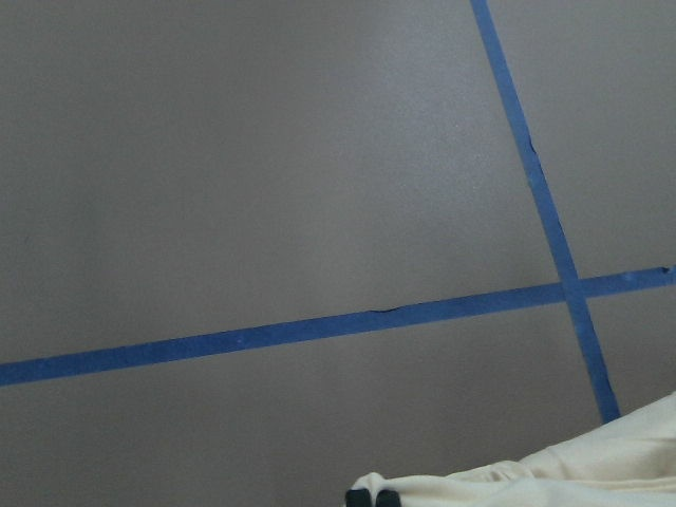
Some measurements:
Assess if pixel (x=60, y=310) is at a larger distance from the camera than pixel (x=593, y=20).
No.
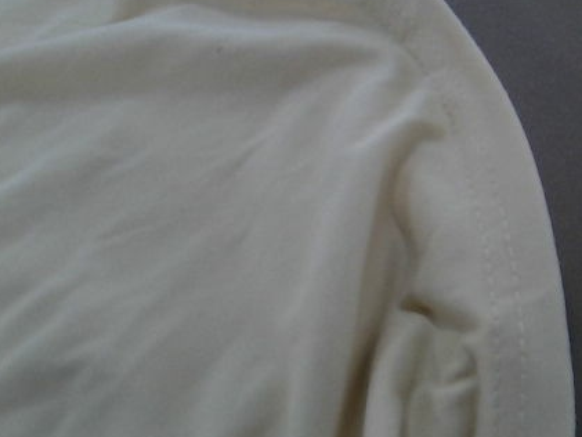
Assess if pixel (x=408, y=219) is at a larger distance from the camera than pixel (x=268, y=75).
No.
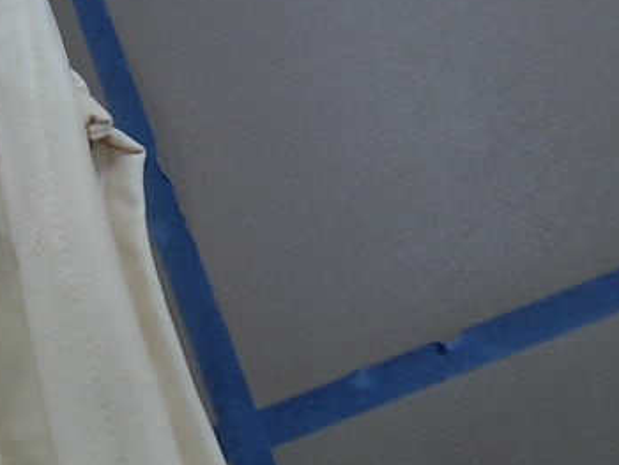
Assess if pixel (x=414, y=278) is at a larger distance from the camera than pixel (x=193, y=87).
No.
